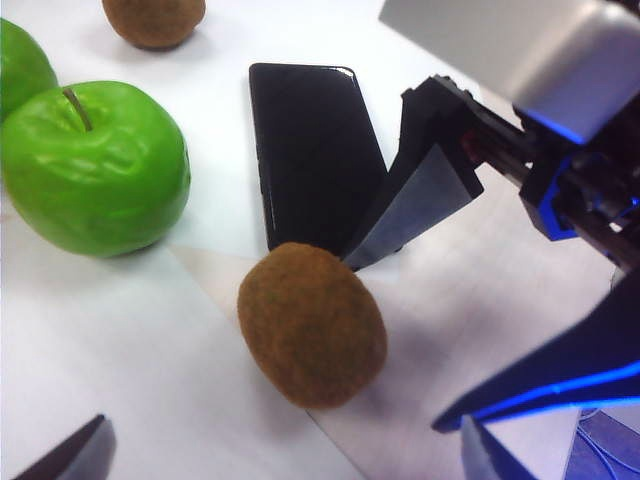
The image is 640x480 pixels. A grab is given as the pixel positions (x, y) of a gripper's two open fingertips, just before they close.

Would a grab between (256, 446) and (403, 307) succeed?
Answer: Yes

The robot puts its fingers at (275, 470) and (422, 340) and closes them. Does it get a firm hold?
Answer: No

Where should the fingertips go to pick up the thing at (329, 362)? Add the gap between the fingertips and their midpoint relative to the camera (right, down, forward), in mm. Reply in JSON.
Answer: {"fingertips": [[204, 316], [404, 332]], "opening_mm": 87, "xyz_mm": [-9, 36, 197]}

